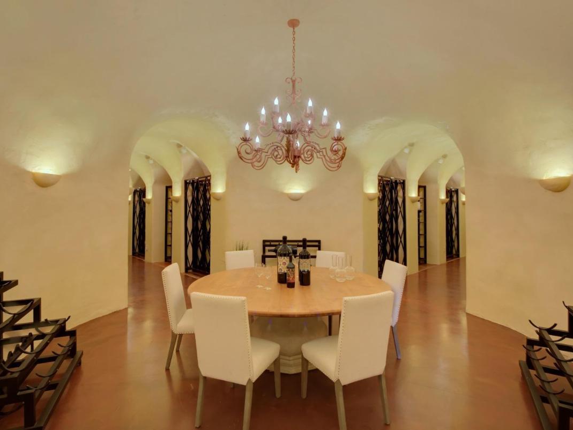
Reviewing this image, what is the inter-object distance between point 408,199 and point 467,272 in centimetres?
299

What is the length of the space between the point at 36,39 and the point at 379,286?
10.6 ft

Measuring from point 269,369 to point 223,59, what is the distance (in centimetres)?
310

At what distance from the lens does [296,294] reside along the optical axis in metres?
2.26

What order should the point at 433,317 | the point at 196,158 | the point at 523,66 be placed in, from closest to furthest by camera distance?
the point at 523,66
the point at 433,317
the point at 196,158

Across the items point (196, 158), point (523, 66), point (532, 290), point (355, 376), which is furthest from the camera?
point (196, 158)

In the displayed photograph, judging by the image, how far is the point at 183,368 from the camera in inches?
100

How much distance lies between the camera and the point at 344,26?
9.66 ft

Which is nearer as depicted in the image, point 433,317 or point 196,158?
point 433,317

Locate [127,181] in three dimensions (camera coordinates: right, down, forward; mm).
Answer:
(-2090, -443, 4163)

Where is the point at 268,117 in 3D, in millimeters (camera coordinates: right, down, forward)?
(-266, -1483, 4781)

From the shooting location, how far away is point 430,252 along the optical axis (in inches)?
324

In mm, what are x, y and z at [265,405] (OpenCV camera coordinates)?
(-136, 1245, 2069)

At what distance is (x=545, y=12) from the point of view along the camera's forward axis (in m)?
2.21

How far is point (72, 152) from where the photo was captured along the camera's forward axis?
3.36 metres

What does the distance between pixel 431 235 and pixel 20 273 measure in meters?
8.15

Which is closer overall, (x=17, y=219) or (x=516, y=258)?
(x=17, y=219)

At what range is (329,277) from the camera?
2816mm

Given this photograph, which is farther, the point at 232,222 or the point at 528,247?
the point at 232,222

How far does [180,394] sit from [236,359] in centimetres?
78

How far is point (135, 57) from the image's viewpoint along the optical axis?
3.01 m

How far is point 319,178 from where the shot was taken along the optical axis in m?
5.45

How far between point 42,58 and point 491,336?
4.82 meters
